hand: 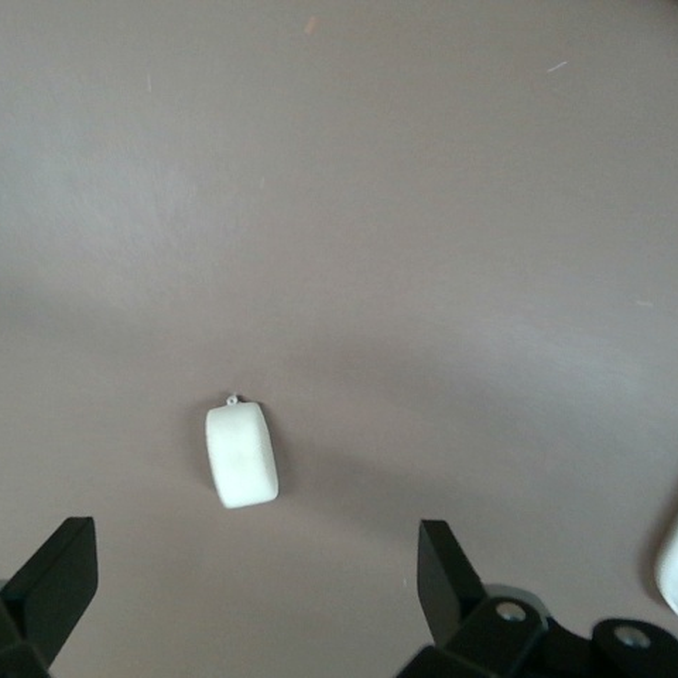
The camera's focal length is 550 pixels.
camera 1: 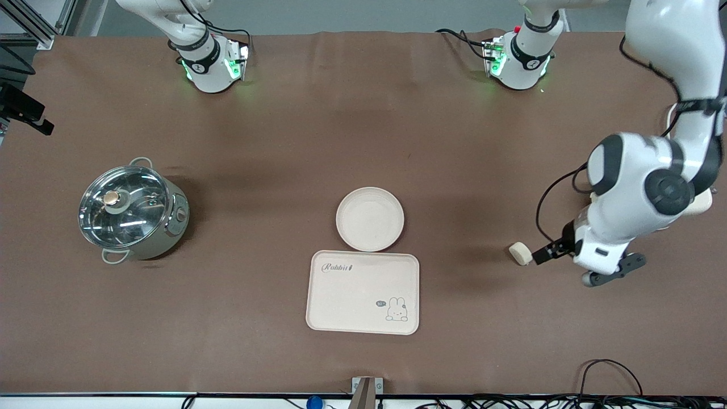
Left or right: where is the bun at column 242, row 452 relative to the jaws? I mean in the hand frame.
left
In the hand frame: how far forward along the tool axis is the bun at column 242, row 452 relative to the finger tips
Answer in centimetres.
16.9 cm
